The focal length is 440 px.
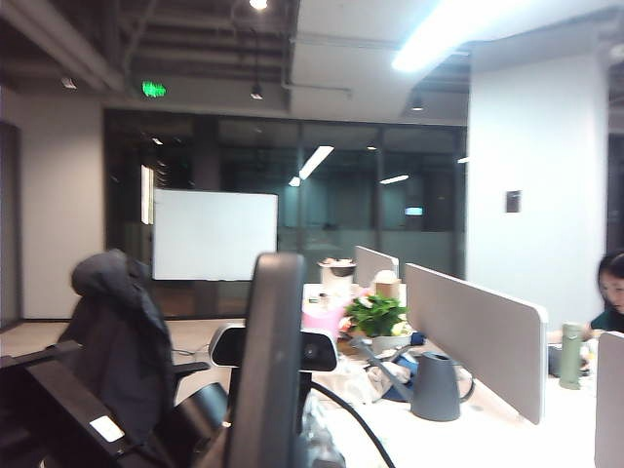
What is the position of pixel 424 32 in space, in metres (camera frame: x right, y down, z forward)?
(0.694, -1.298, 2.893)

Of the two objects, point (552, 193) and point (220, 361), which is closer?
point (220, 361)

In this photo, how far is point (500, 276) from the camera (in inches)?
149.39

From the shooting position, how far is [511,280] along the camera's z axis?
3727 mm

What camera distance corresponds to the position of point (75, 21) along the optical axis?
3406 millimetres

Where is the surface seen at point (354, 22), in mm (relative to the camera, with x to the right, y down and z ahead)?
(273, -1558, 3310)

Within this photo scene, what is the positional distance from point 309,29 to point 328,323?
252.8cm

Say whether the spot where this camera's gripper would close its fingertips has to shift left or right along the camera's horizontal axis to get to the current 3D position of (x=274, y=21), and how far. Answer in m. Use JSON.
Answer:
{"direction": "left", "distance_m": 0.343}

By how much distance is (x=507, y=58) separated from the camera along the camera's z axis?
3.713 m

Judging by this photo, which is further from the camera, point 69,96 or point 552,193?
point 69,96

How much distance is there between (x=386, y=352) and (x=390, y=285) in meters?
0.734

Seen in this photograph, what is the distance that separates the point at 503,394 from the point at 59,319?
4.718m

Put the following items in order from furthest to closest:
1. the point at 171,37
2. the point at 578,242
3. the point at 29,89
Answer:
the point at 29,89 > the point at 171,37 > the point at 578,242

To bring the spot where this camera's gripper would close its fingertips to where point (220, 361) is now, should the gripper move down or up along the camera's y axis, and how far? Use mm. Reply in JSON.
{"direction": "down", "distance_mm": 36}

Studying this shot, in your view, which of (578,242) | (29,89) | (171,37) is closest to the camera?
(578,242)

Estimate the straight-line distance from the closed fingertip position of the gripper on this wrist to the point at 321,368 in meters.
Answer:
0.166

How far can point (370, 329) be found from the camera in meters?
1.667

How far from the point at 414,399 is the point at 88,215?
4465 millimetres

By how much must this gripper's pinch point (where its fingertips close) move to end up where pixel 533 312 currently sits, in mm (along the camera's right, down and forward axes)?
(592, 179, 1108)

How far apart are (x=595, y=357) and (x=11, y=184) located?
206.44 inches

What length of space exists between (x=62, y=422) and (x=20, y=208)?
525.8 cm

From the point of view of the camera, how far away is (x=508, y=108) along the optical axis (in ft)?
12.220

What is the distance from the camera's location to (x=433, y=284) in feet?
6.269

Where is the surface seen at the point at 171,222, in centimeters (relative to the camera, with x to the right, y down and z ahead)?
(-134.2, -8.9, 406.7)

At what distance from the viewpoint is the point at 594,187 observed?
10.822 feet

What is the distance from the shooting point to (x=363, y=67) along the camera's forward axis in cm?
401.0

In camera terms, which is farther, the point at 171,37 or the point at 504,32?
the point at 171,37
